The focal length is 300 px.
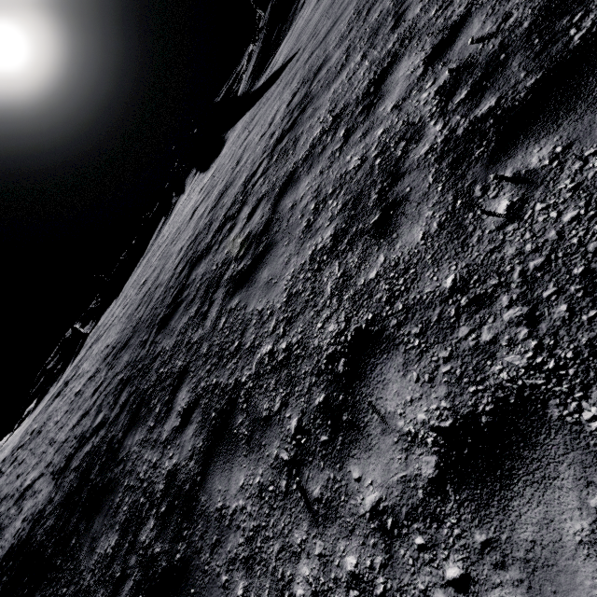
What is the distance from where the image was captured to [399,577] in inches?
63.2

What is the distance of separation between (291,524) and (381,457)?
977mm

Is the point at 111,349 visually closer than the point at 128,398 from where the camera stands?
No

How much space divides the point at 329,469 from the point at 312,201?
3.41 metres

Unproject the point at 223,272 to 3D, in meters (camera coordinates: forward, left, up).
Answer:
(6.15, 1.55, 0.53)

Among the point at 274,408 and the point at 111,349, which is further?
the point at 111,349

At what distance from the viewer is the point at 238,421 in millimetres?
3438

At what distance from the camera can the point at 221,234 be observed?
25.1 ft

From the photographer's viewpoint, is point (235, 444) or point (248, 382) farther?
point (248, 382)

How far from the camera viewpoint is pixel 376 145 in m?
3.60

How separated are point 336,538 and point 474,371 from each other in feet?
4.64

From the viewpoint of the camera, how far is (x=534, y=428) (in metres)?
1.42

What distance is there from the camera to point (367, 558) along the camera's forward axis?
1.77 metres

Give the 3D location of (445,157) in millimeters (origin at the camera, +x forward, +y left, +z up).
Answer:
(2607, -1283, 1234)

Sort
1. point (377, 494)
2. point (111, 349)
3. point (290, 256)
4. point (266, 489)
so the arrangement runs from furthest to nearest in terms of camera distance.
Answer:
point (111, 349) > point (290, 256) > point (266, 489) > point (377, 494)

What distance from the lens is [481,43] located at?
2.88 metres

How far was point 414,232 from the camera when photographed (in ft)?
8.23

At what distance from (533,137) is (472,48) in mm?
1673

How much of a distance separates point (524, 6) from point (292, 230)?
317 centimetres

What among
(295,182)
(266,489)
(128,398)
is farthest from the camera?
(128,398)

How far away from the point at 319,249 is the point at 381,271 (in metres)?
1.15

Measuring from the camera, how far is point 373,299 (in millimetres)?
2551

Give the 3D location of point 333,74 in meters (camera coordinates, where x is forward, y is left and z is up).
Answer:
(6.21, -0.73, 4.66)
